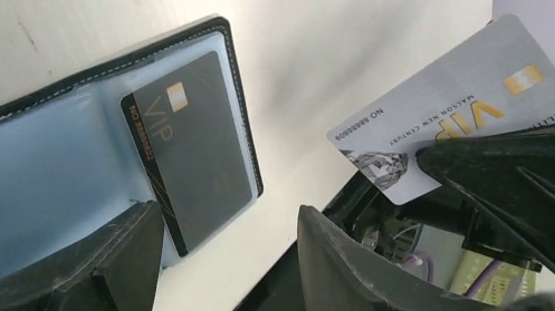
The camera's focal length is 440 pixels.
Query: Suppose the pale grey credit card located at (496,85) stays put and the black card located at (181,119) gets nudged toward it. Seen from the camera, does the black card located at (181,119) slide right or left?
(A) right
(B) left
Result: (A) right
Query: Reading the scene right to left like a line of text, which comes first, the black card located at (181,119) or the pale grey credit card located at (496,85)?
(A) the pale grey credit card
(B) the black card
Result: (A) the pale grey credit card
